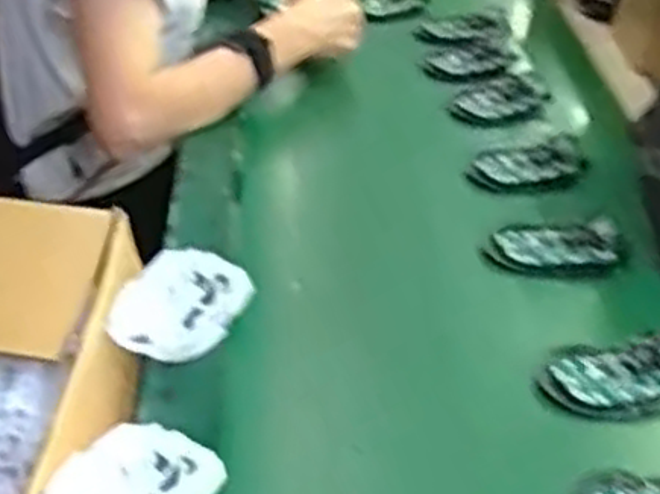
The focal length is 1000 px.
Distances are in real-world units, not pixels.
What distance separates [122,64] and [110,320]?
332 millimetres

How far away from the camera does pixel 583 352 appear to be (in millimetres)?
720

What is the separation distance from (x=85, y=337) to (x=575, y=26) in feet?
2.98

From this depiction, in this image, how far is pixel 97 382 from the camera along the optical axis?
1.965 ft

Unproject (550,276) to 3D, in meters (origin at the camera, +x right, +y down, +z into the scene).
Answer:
(0.166, 0.024, 0.813)

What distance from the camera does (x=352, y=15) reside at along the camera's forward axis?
1.04 metres

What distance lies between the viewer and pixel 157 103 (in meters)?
0.90

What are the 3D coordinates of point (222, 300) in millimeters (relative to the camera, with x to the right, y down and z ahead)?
(-76, 37, 685)

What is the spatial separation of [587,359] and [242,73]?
0.43 metres

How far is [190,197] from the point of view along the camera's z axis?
33.73 inches

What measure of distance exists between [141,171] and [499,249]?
1.437 ft

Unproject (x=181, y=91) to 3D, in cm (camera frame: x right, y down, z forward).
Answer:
(-13.9, -14.2, 91.1)

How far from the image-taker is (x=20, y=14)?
974mm

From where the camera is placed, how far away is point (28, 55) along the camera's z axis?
1.00 meters

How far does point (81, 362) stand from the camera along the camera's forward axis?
23.53 inches

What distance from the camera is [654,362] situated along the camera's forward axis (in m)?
0.73
